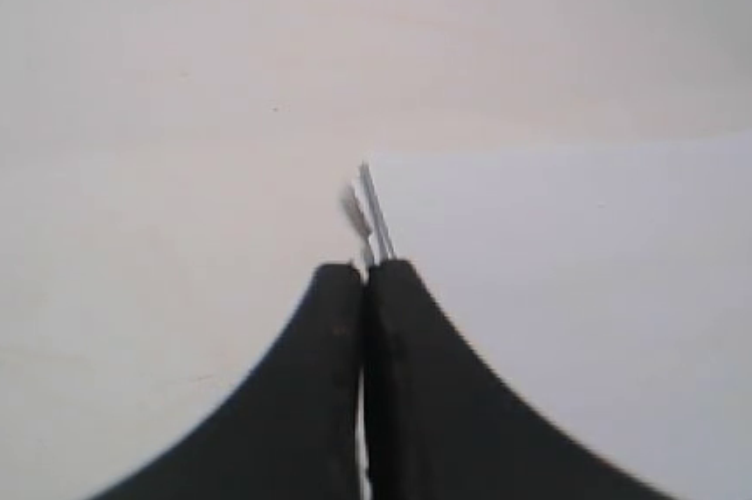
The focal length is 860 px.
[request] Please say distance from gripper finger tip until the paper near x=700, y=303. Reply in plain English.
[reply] approx 30.4 cm
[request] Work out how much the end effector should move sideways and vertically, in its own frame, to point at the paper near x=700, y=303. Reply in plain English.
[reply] It's 14.9 cm right and 13.4 cm down.
